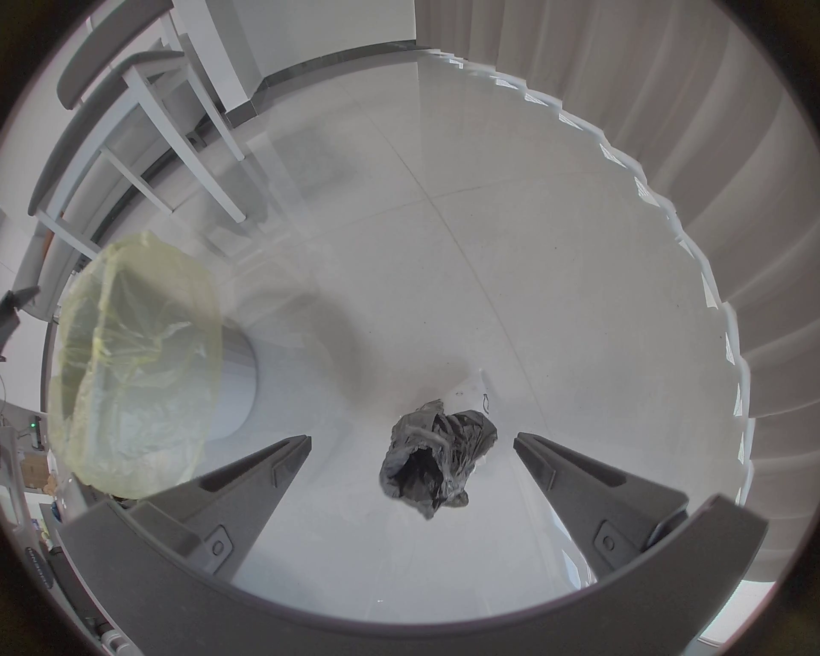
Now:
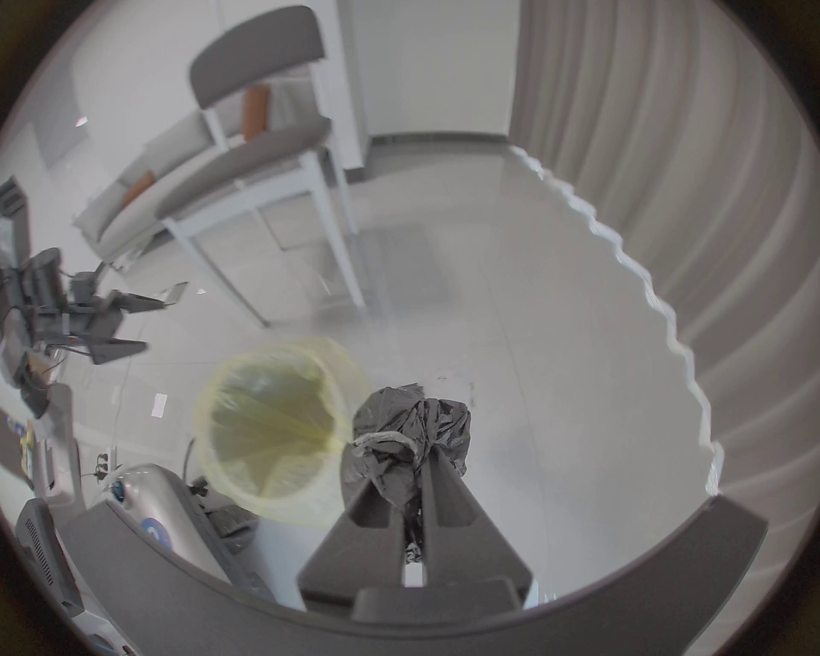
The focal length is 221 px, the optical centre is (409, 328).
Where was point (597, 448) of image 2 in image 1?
[596, 317]
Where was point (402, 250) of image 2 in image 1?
[289, 153]
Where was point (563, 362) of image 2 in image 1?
[512, 210]
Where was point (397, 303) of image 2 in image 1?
[280, 201]
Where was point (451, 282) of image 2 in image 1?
[345, 160]
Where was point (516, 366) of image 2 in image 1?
[443, 223]
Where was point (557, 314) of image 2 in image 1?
[492, 164]
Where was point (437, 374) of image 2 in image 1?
[329, 260]
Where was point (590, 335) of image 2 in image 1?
[543, 180]
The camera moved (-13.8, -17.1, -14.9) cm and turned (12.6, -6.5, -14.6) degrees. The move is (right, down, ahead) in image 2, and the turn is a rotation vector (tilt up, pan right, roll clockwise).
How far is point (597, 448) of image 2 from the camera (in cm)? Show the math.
Match in image 1: (596, 317)
Lens distortion: too large to triangulate
Depth ~ 39.4 cm
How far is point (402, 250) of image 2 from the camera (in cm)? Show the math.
Match in image 1: (289, 153)
Lens distortion: too large to triangulate
Depth ~ 78.0 cm
